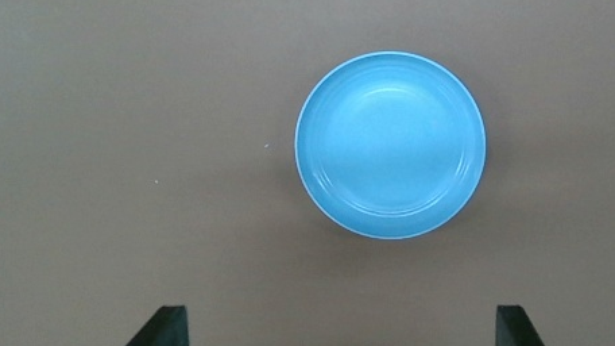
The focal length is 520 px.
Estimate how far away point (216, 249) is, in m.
0.58
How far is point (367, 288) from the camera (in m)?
0.59
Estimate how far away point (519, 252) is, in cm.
57.8
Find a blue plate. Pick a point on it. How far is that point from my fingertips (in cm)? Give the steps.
Where the fingertips would meet: at (343, 317), depth ~ 16.4 cm
Blue plate: at (391, 137), depth ~ 55.7 cm
Forward = object depth - fingertip depth = 55.7 - 16.4 = 39.3 cm
Right of the fingertips ~ 2.7 cm
Down from the fingertips ~ -4.4 cm
Distance = sqrt(forward**2 + right**2 + down**2) = sqrt(39.3**2 + 2.7**2 + (-4.4)**2) = 39.6 cm
